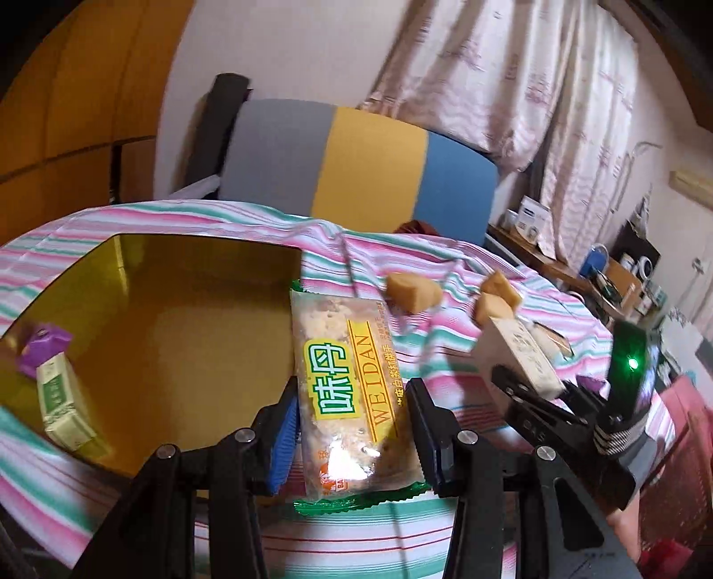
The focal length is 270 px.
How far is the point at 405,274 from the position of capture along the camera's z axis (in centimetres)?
36.6

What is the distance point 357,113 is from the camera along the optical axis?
855 mm

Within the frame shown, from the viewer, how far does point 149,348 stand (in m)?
0.198

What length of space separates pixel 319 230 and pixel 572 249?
1.710m

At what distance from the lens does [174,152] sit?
0.969 metres

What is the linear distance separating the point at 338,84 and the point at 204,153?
65.8 cm

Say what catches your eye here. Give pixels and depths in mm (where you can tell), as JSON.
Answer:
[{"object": "Weidan cracker packet", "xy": [346, 383], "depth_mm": 106}, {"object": "green packet", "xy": [63, 401]}, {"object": "purple candy", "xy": [40, 345]}, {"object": "open gold-lined box", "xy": [187, 356], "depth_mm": 206}]

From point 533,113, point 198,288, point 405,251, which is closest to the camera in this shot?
point 198,288

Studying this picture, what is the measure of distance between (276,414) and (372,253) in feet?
1.462

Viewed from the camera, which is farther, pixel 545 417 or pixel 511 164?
pixel 511 164

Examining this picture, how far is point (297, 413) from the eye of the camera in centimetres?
9.8

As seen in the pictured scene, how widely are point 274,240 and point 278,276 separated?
0.131m

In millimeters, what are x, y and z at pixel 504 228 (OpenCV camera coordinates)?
(857, -478, 1347)

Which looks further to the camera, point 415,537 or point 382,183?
point 382,183

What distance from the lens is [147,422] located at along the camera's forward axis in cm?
14.6

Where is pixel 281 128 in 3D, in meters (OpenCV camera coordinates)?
(-0.270, -0.682, 0.823)

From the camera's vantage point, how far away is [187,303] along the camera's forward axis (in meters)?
0.260

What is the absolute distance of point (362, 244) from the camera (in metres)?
0.504
